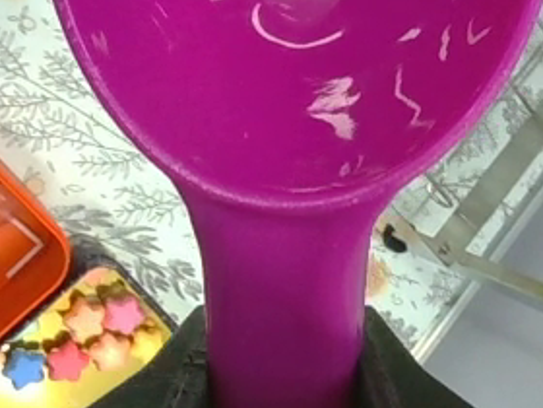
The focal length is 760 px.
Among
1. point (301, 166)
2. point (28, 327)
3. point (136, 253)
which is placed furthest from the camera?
point (136, 253)

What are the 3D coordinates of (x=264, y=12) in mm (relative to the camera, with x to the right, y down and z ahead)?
(-1, -24, 98)

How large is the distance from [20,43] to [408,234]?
0.273 meters

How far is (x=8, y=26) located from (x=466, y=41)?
1.137 ft

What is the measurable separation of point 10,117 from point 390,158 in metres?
0.346

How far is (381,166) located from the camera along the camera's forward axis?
3.69 inches

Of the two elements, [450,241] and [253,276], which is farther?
[450,241]

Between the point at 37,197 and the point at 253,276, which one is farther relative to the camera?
the point at 37,197

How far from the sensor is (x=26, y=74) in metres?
0.401

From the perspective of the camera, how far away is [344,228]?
9.9cm

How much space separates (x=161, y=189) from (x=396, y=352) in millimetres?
344

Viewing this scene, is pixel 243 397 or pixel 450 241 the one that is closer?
pixel 243 397

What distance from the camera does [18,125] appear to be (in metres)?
0.405

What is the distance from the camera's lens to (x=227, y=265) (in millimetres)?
103

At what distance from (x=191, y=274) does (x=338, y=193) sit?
38.1cm

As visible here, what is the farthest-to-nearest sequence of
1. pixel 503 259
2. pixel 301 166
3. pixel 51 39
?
pixel 503 259 → pixel 51 39 → pixel 301 166

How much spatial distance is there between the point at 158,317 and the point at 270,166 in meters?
0.358

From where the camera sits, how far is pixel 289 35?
97 mm

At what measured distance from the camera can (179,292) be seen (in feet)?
1.535

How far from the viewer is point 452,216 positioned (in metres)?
0.468

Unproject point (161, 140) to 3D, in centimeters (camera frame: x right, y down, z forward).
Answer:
(-1.4, -0.8, 9.6)

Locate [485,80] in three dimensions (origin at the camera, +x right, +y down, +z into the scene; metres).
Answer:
(0.025, -0.015, 0.090)

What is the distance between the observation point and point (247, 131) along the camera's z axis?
0.315 ft
